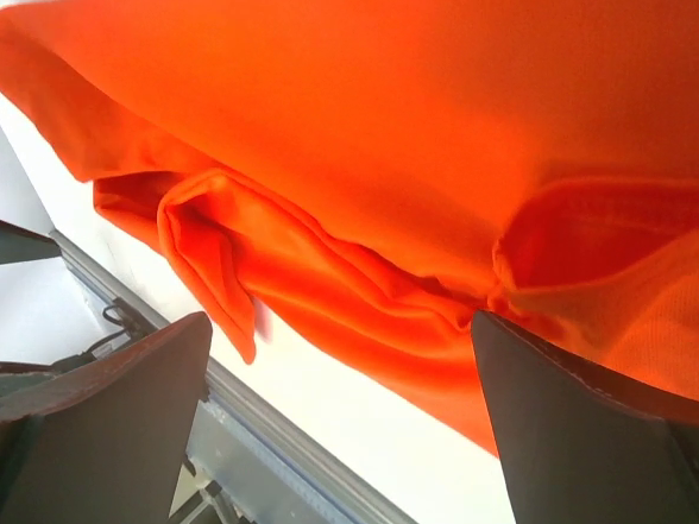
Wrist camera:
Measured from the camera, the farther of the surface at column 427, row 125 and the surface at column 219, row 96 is the surface at column 219, row 96.
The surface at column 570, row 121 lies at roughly 0.138 m from the camera.
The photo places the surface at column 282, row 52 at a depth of 0.193 m.
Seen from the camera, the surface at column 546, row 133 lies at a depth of 0.145 m.
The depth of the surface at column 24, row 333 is 0.778 m.
